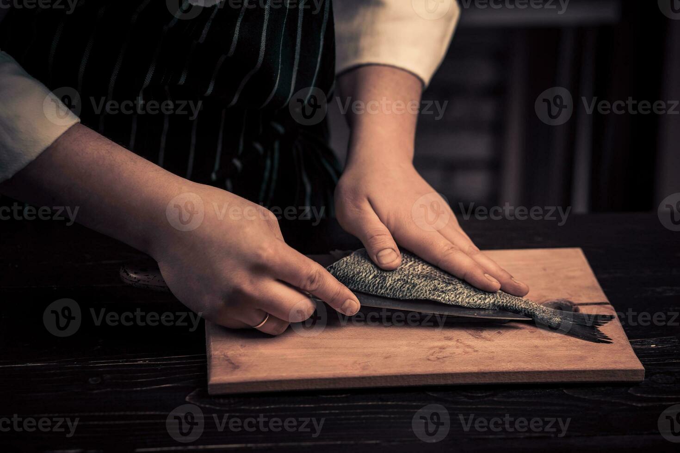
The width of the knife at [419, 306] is 33mm.
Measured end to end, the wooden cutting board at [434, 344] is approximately 292mm.
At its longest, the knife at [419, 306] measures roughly 307mm.
